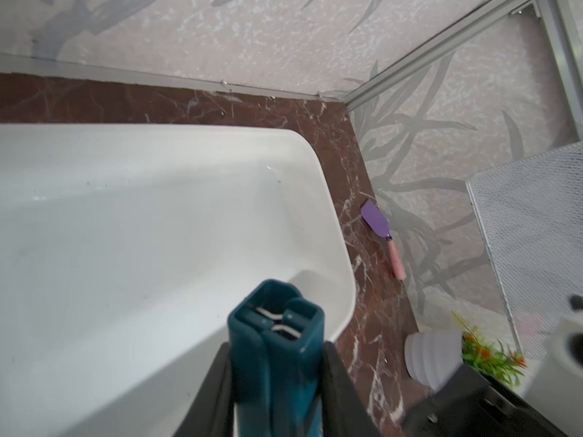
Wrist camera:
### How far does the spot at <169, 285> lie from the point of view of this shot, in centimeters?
23.7 cm

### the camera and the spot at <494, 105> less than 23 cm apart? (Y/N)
N

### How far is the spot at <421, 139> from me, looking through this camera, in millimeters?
605 mm

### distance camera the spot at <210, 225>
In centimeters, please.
28.2 cm

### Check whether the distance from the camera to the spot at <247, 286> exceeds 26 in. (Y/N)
N

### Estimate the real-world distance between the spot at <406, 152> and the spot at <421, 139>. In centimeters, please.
4.0 cm

